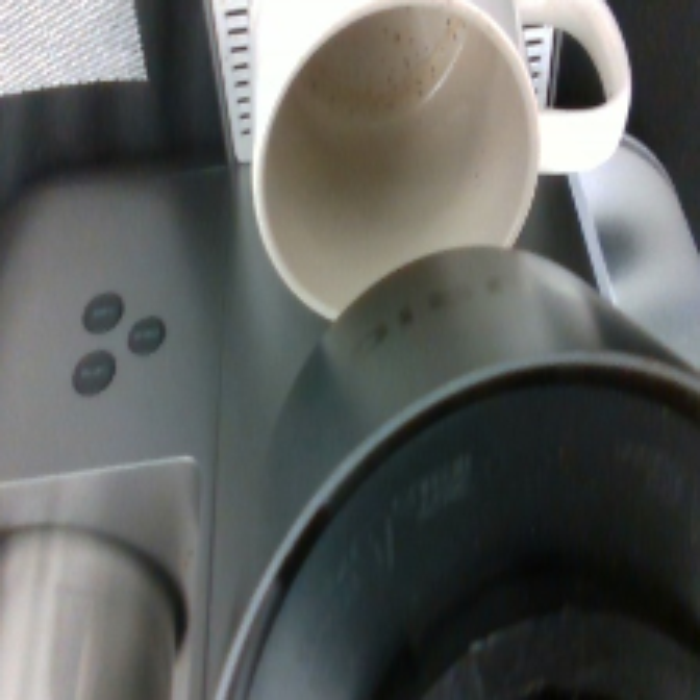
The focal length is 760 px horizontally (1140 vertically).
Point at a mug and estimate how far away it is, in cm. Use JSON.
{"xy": [389, 135], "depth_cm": 33.0}
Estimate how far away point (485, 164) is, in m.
0.288
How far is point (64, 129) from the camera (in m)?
0.365
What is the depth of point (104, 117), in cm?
36.2
